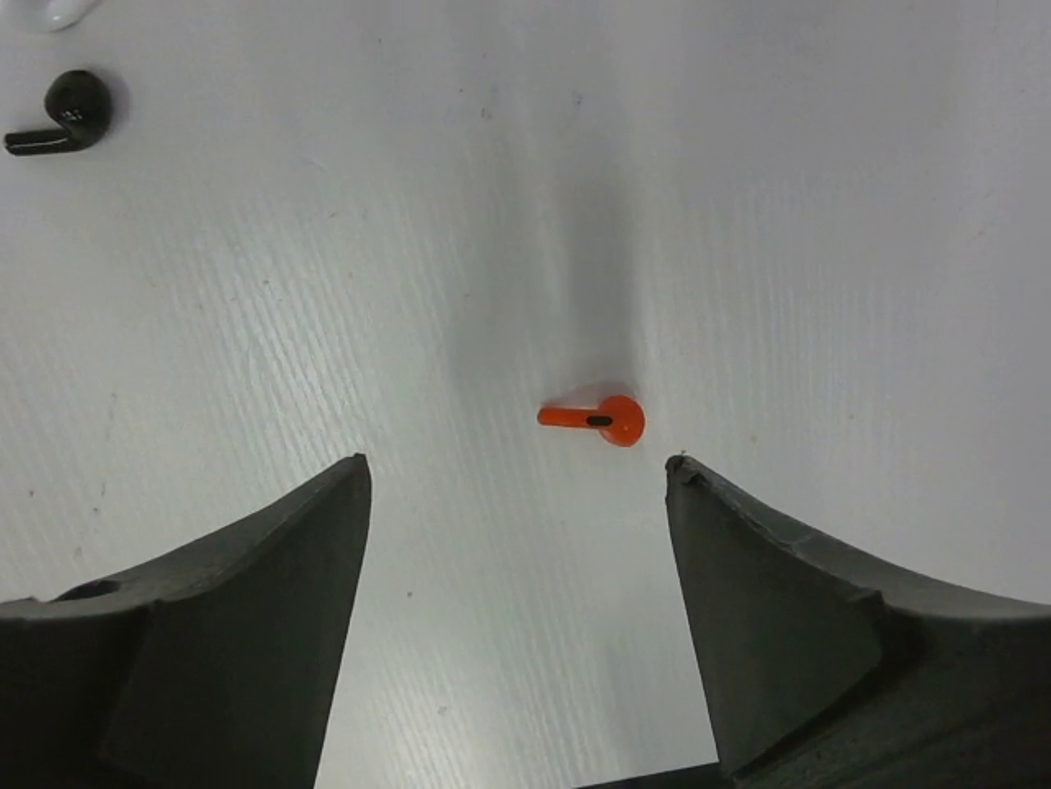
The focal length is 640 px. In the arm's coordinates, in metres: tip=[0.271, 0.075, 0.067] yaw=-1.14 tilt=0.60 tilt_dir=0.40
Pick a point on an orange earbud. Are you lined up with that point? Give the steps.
Orange earbud: pixel (595, 419)
Spot straight below the gripper: (514, 398)
Gap right in the image ≈ 0.025 m
Gap up in the image ≈ -0.005 m
Image right, in the arm's axes = (cos(yaw), sin(yaw)) = (cos(-1.14), sin(-1.14)) = (0.418, -0.909)
Image up, in the arm's axes = (-sin(yaw), cos(yaw)) = (0.909, 0.418)
Move = gap right · image right + gap up · image up = 0.025 · (0.418, -0.909) + (-0.005) · (0.909, 0.418) = (0.006, -0.025) m
New position = tip + move = (0.271, 0.075) + (0.006, -0.025) = (0.277, 0.050) m
Length of the move = √(0.006² + (-0.025)²) = 0.026 m
Lined up (within 0.02 m)? 0.026 ≥ 0.02, so no
